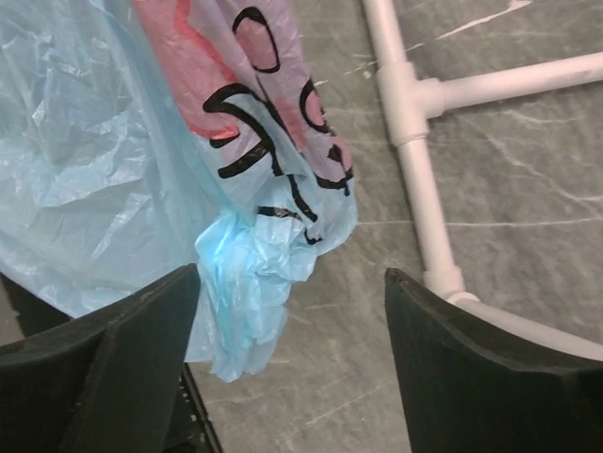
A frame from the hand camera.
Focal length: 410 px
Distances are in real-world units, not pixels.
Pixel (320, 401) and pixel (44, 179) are 12 in apart.
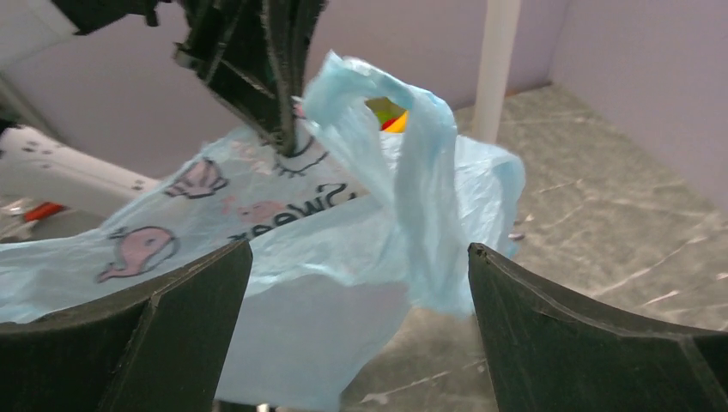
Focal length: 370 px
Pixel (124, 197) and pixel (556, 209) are 24 in apart.
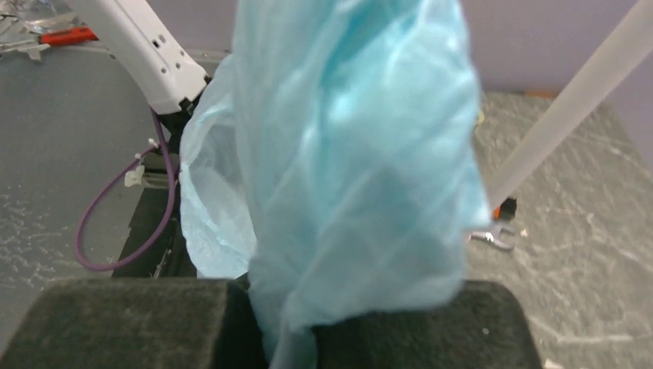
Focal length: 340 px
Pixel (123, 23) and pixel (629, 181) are 30 in apart.
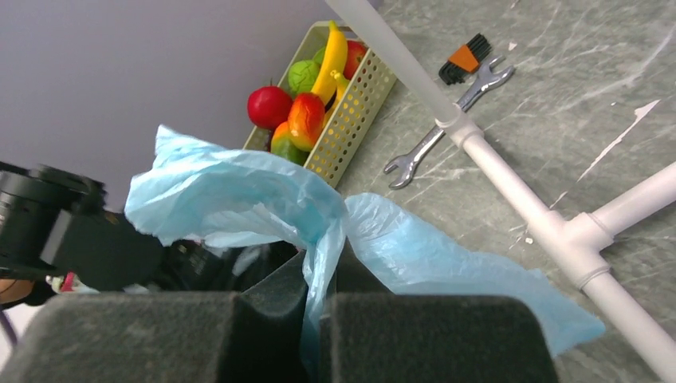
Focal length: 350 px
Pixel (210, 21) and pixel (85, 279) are 20 in apart.
